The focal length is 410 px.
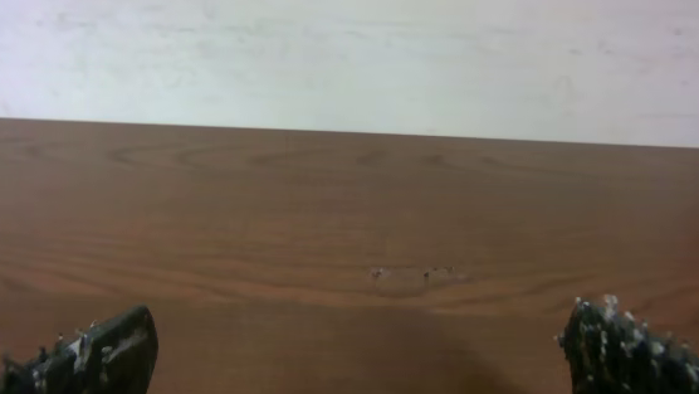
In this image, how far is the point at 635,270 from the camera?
36.5 centimetres

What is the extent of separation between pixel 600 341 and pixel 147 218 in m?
0.422

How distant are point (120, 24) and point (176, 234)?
0.344 m

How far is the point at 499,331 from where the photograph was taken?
0.303 m

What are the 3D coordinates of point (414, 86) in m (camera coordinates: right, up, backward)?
(0.091, 0.156, -0.575)

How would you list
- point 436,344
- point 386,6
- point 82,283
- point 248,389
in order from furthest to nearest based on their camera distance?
point 386,6 → point 82,283 → point 436,344 → point 248,389

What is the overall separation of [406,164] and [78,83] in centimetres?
48.9

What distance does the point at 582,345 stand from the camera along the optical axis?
0.291ft

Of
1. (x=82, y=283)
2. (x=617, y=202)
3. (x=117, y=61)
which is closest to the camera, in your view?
(x=82, y=283)

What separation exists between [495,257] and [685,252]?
0.190 metres

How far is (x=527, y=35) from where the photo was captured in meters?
0.538

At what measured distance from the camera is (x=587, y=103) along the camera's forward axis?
0.577m

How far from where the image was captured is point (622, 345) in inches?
3.03

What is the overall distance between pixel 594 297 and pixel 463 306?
0.113 metres

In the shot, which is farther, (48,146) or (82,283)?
(48,146)

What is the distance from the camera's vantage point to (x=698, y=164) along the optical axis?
21.84 inches

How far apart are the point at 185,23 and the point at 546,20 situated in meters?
0.477

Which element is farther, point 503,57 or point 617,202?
point 503,57

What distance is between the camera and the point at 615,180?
509mm

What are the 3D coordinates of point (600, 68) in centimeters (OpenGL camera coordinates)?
(34.4, 17.6, -55.3)

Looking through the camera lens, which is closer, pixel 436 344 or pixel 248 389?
pixel 248 389

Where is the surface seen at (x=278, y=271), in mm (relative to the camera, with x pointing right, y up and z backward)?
(-62, -64, -354)

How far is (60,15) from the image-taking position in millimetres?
548
